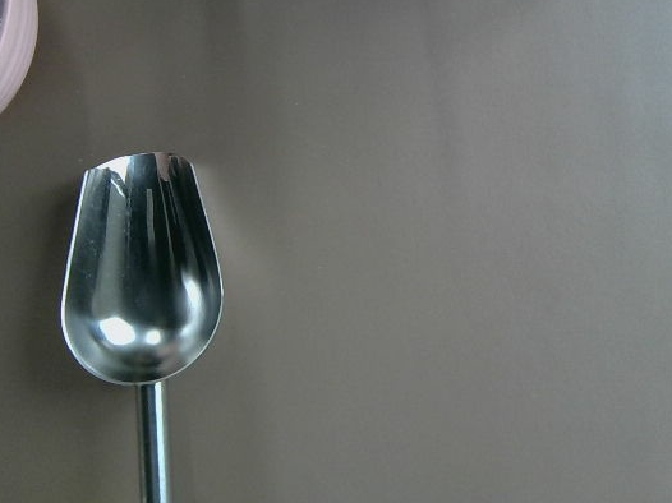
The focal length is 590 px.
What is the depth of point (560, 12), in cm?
41.3
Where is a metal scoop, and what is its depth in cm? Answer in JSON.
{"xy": [141, 312], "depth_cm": 37.2}
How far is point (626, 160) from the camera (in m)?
0.412
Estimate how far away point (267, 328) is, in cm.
39.8
